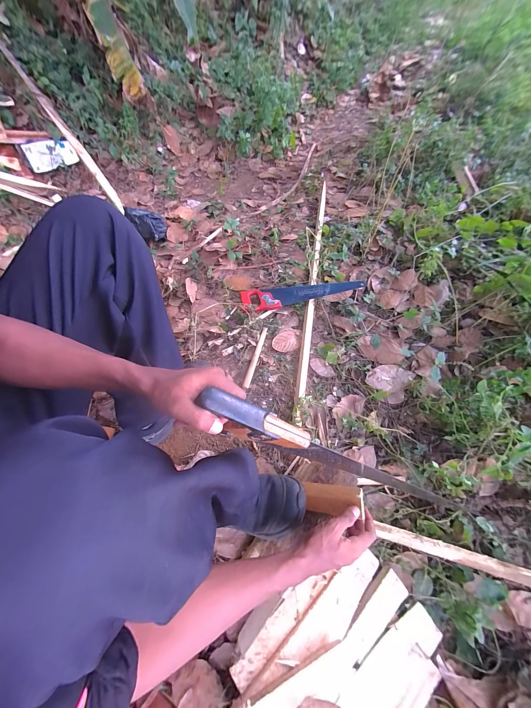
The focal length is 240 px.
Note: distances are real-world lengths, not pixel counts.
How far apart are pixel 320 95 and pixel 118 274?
2.067m

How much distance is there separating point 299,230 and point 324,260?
31.5 centimetres

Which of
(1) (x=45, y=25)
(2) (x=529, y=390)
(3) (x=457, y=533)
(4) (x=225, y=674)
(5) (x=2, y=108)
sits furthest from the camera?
(1) (x=45, y=25)

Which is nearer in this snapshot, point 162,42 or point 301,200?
point 301,200

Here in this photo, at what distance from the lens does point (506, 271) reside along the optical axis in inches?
26.98

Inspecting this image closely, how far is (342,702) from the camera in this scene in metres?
0.383

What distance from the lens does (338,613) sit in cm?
43.9

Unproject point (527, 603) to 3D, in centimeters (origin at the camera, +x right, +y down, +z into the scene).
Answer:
(48.8, 46.3, 44.4)

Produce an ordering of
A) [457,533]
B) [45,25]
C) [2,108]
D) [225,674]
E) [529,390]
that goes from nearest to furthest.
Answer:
[225,674] < [457,533] < [529,390] < [2,108] < [45,25]

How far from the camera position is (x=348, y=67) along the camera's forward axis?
1.707 metres

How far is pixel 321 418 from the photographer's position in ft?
2.067

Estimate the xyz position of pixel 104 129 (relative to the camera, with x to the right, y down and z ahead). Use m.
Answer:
(-0.742, -1.036, 1.100)

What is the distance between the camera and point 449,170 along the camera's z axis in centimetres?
111.9

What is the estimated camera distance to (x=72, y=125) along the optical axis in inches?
43.12

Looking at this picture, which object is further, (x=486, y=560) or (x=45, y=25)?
(x=45, y=25)

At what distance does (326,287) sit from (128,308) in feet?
1.921

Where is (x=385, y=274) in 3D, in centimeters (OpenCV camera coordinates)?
(42.5, -28.2, 84.3)

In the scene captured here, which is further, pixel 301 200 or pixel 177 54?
pixel 177 54

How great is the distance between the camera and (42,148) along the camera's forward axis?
3.419 ft

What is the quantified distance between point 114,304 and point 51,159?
3.986 ft

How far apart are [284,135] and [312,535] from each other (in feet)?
5.877

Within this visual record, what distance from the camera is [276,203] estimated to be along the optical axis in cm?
112.3

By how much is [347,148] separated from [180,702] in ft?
6.803
